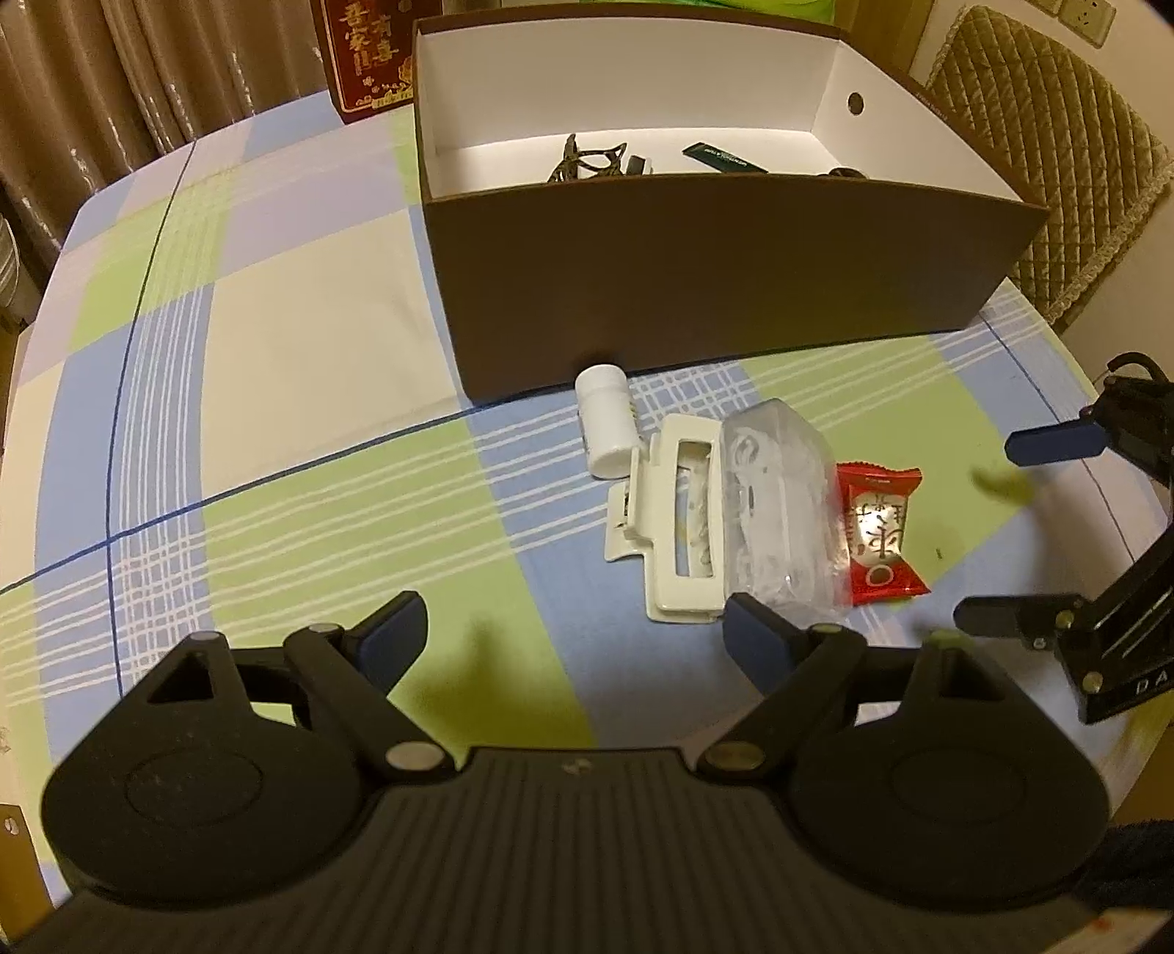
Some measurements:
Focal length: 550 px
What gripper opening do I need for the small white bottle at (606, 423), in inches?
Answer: about 1.0 in
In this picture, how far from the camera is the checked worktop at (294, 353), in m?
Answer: about 0.301 m
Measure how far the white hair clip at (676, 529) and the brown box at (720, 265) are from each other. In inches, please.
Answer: about 4.8 in
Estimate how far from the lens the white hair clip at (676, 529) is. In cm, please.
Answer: about 24.4 cm
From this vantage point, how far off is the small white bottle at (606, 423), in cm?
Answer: about 25.8 cm
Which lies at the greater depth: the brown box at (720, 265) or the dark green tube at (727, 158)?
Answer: the dark green tube
